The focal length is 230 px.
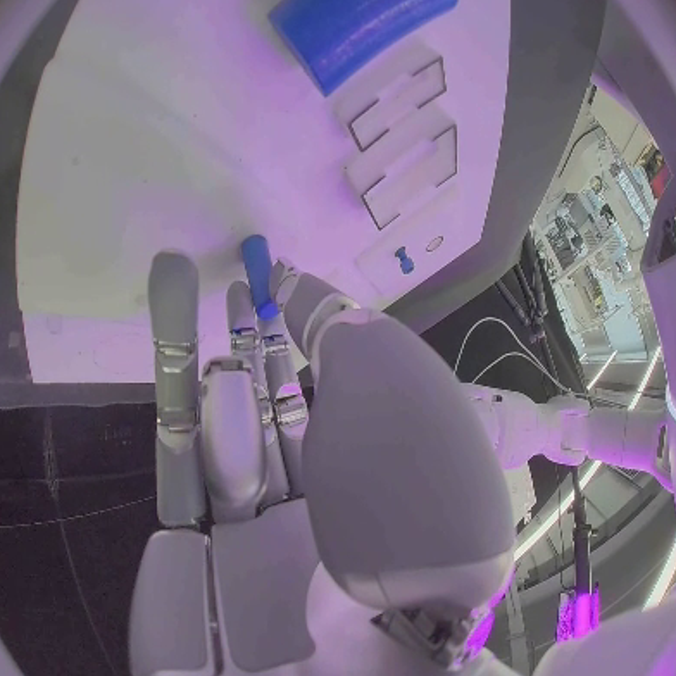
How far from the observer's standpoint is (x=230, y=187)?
0.103 meters

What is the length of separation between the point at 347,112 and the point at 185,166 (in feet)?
0.262

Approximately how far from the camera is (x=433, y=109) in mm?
98

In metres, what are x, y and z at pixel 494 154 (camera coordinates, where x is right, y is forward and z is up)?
(0.140, 0.159, 0.134)

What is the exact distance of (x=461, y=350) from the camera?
0.670 meters

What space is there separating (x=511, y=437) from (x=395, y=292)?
0.828ft

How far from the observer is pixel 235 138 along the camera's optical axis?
85mm

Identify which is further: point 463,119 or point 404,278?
point 404,278

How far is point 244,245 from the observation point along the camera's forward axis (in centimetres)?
12.5

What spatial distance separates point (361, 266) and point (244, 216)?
0.126 metres

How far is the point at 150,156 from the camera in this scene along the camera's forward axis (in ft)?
0.227

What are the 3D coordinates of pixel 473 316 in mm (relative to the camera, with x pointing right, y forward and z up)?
(432, 674, 60)

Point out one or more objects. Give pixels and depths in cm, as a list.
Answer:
- small blue pin [256,269]: 12.1 cm

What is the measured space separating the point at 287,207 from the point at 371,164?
0.053m

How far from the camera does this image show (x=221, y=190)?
101 millimetres

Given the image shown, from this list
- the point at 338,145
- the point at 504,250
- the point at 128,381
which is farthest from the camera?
the point at 504,250

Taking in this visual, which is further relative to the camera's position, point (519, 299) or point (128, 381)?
point (519, 299)

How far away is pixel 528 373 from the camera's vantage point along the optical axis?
1.990 feet
